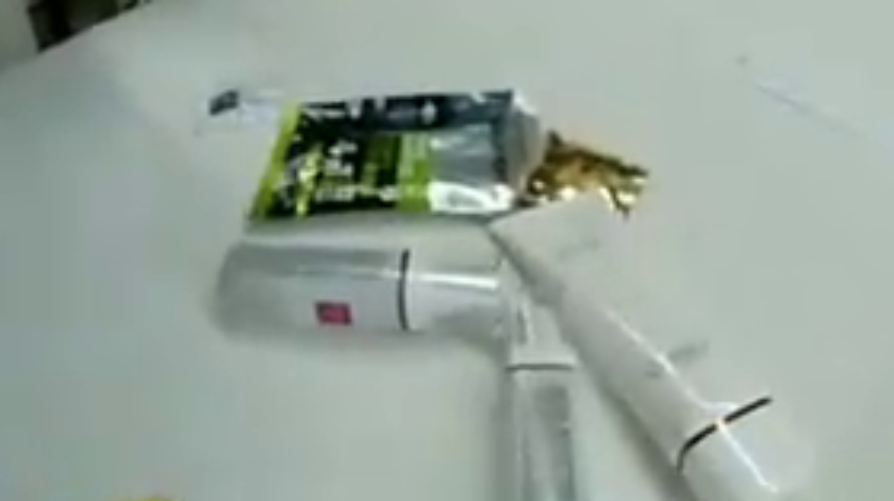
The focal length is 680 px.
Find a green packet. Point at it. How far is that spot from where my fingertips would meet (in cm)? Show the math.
Where the fingertips would meet: pixel (543, 482), depth ~ 12.8 cm
Green packet: pixel (410, 154), depth ~ 37.7 cm
Forward = object depth - fingertip depth = 37.7 - 12.8 = 24.9 cm
Right of the fingertips ~ -5.4 cm
Down from the fingertips ~ -8.5 cm
Total distance = sqrt(forward**2 + right**2 + down**2) = sqrt(24.9**2 + (-5.4)**2 + (-8.5)**2) = 26.9 cm
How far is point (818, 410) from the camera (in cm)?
25.6
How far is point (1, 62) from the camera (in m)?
1.442
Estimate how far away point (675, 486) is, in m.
0.233
